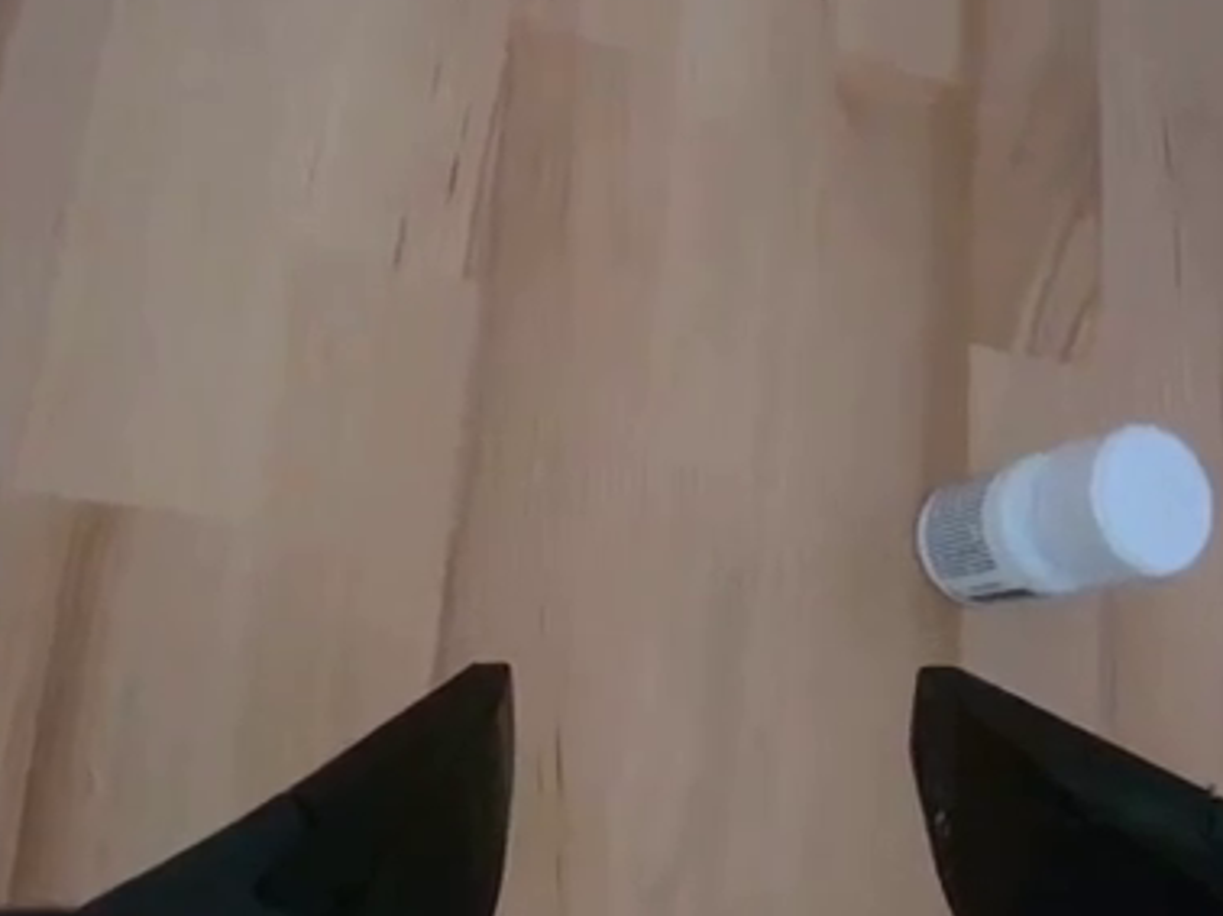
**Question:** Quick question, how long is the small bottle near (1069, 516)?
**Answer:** 7.3 cm

